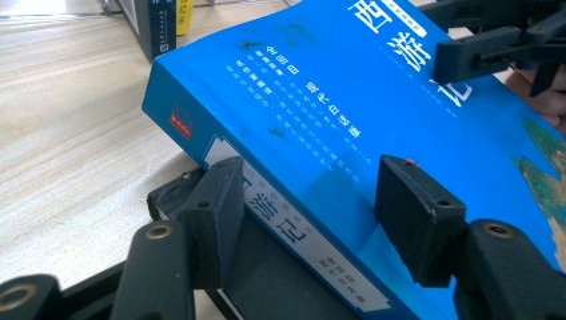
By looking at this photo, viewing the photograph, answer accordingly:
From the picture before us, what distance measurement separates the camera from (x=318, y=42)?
14.0 cm

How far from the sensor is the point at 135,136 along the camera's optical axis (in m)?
0.16

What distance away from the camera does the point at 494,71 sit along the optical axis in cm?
16.3

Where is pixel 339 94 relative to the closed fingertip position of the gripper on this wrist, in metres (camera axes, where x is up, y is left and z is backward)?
(0.036, -0.015, -0.012)

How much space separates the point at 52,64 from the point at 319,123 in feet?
0.52

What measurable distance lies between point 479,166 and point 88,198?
194 mm

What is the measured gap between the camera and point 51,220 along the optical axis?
0.416ft

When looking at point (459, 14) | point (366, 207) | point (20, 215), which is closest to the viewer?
point (366, 207)

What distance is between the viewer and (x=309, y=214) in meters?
0.09

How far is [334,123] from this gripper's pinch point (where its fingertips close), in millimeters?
24

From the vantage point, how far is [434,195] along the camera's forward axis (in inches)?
2.79

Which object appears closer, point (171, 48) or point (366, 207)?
point (366, 207)

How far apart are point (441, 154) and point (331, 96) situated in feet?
0.20

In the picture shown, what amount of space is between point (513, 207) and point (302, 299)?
0.12 metres

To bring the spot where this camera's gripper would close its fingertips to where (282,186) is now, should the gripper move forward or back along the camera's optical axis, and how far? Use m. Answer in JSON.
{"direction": "back", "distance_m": 0.023}

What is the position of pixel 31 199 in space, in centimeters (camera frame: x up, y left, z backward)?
(-1.7, 11.2, -12.8)

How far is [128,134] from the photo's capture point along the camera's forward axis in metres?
0.16

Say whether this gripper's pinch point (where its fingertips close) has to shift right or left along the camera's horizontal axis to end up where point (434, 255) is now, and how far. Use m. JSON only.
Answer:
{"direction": "right", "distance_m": 0.026}

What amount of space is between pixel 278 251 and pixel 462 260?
65mm

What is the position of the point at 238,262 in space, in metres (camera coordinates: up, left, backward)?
(-0.039, 0.017, -0.111)

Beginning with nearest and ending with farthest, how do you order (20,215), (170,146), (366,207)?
(366,207) → (20,215) → (170,146)

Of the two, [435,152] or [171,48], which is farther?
[171,48]

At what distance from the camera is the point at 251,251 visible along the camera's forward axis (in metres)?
0.11

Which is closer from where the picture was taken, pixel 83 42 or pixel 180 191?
pixel 180 191

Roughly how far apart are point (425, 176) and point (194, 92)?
73 mm

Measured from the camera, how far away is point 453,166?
0.14m

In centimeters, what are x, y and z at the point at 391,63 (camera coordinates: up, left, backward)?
(5.4, -6.1, -16.2)
